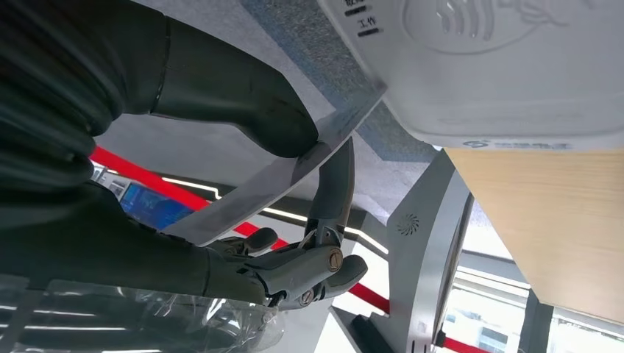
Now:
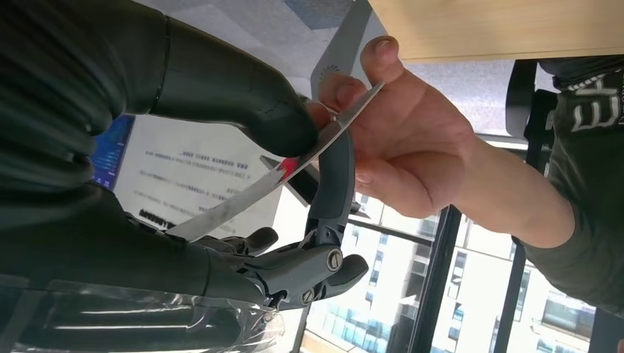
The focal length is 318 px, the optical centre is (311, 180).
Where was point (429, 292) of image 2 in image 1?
out of view
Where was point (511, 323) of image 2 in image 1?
out of view
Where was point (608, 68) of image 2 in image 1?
out of view
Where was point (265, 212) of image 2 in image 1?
[309, 327]
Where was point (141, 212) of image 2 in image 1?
hidden
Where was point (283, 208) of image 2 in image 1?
[330, 326]
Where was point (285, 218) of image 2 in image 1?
[331, 337]
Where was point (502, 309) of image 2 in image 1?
out of view
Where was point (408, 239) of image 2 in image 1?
out of view
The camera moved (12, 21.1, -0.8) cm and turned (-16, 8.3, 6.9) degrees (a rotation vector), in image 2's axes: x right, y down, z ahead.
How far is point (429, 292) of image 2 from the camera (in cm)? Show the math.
Match in image 1: out of view, so can't triangulate
Estimated depth ≈ 314.2 cm
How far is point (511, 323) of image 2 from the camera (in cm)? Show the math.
Match in image 1: out of view, so can't triangulate
Estimated depth ≈ 288.5 cm
